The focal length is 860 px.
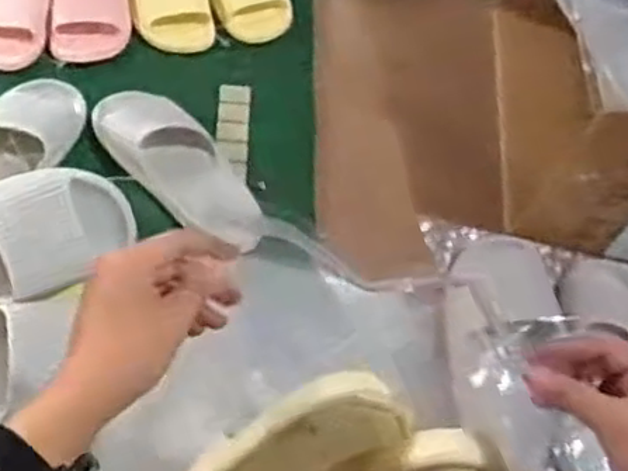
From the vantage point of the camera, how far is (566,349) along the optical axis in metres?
0.548

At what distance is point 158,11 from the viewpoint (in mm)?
1044

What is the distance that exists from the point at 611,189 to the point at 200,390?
0.461 meters

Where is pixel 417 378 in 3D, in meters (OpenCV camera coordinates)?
(0.090, 0.134, 0.869)

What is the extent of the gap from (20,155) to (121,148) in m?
0.110

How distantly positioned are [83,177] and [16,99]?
200 mm

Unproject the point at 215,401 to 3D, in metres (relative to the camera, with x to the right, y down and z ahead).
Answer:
(-0.096, 0.151, 0.800)

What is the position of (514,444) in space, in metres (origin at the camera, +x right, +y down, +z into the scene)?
(0.173, 0.188, 0.852)

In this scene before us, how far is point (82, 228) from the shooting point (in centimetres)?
78.9

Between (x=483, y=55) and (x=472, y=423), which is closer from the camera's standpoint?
(x=472, y=423)

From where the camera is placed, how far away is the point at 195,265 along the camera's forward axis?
19.54 inches

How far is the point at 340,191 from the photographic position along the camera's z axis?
0.980m

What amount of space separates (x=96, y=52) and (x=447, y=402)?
1.841 ft

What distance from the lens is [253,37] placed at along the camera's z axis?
3.453 ft

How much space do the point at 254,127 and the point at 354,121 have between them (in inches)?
4.90

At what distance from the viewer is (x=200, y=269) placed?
49.7 cm

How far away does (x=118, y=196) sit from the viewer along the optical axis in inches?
31.94

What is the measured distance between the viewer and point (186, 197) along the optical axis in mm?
912

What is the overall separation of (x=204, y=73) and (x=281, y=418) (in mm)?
571
